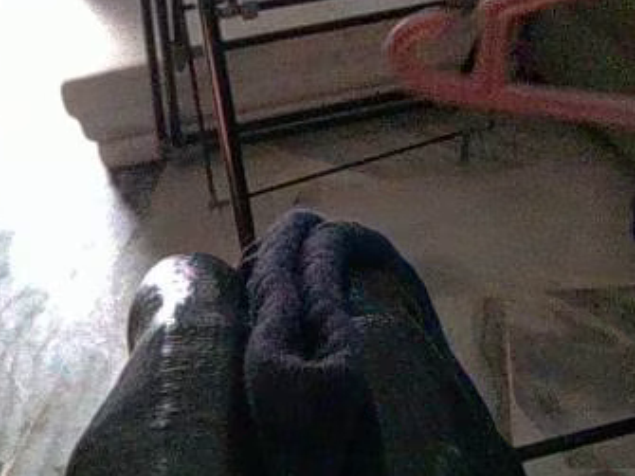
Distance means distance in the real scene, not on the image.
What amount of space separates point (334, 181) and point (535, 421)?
511 millimetres

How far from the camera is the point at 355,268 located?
0.076m

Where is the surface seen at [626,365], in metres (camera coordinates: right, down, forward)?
(0.364, 0.152, 0.963)

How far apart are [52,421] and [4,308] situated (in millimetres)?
227

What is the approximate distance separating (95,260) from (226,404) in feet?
3.637

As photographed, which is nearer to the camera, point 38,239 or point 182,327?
point 182,327

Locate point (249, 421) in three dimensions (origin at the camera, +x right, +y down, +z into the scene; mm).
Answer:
(-6, 15, 63)

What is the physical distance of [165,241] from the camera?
1.154 metres

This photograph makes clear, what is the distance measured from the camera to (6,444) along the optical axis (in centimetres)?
87.1

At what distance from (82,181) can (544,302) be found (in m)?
0.754

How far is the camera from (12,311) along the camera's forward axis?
3.401ft

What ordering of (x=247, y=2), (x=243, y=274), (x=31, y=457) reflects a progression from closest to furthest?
(x=243, y=274) < (x=247, y=2) < (x=31, y=457)

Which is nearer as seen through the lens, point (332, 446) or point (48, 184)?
point (332, 446)

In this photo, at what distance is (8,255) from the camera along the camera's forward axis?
1130mm

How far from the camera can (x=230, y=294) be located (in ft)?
0.252

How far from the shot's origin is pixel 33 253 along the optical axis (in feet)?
3.722

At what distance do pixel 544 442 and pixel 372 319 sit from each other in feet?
2.752

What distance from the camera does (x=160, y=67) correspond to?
113.5cm

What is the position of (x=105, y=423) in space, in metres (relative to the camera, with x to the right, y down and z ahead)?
(-0.018, 0.016, 0.064)

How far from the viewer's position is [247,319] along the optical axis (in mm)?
73

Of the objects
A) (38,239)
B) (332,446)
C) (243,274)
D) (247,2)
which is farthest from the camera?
(38,239)

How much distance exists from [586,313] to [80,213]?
756 millimetres

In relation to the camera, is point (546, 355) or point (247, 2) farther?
point (546, 355)
